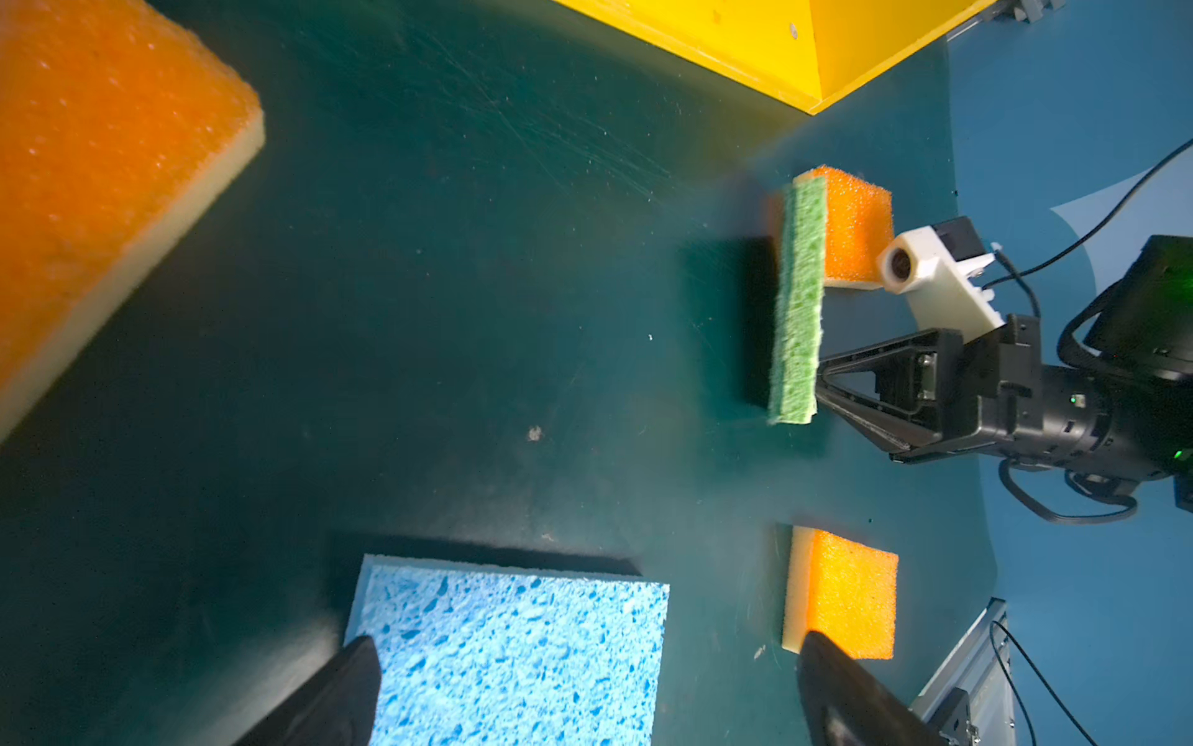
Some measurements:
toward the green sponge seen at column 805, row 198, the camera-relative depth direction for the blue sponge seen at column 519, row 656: farther
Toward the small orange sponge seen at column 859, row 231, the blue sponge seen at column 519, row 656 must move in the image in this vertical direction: up.
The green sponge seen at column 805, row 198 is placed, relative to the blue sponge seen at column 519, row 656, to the right in this shot.
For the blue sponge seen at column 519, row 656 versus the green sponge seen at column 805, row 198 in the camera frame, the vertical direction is down.
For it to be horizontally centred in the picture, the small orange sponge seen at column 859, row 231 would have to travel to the left.
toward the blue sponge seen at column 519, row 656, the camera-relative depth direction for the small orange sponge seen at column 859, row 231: closer
